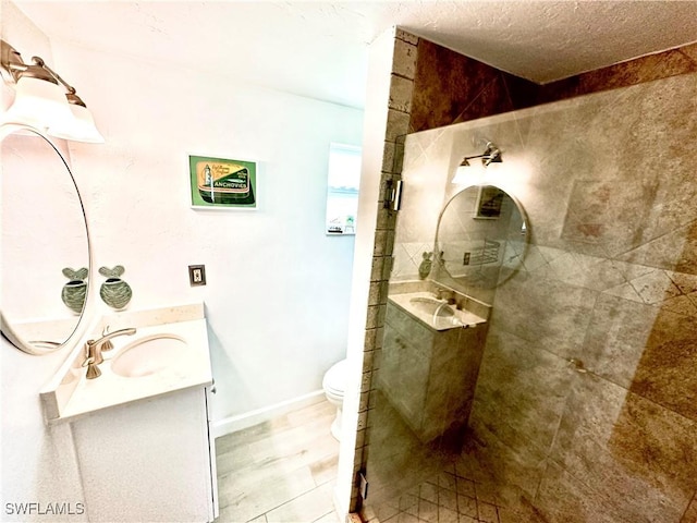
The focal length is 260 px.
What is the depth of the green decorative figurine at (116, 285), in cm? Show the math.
Opposite edges: (117, 265), (117, 310)
Physical span ≈ 23.3 cm
Span in pixels = 310 − 265 = 45 px
Depth = focal length × physical span / span in pixels = 260 × 23.3 / 45 = 134.6 cm
